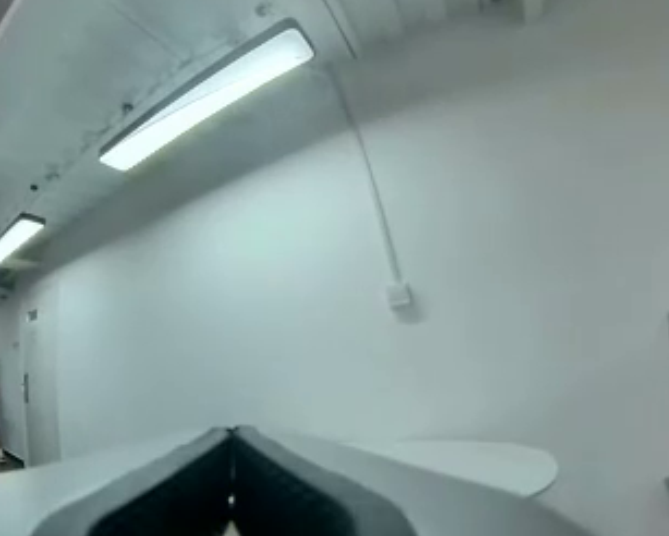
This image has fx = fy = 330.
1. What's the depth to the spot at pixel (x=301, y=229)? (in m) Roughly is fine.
Close to 1.7 m.
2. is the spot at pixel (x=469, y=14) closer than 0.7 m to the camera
Nope
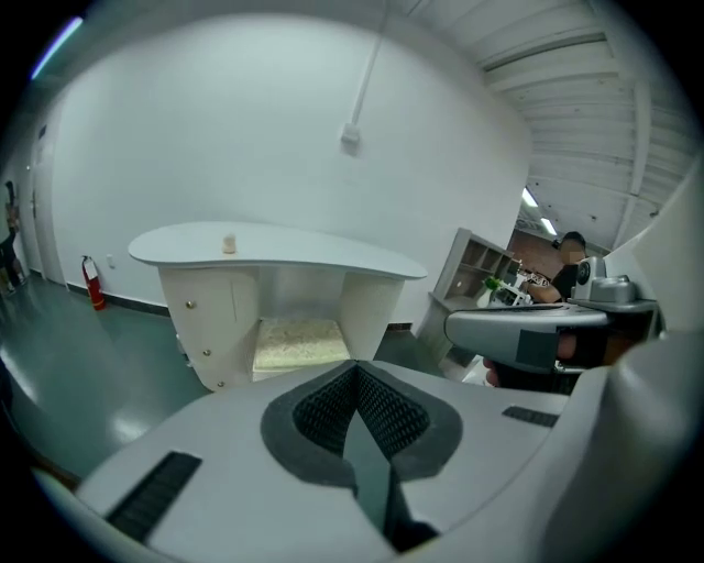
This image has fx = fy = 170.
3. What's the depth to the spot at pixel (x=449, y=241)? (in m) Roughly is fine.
Close to 1.3 m.
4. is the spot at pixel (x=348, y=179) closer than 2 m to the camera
Yep
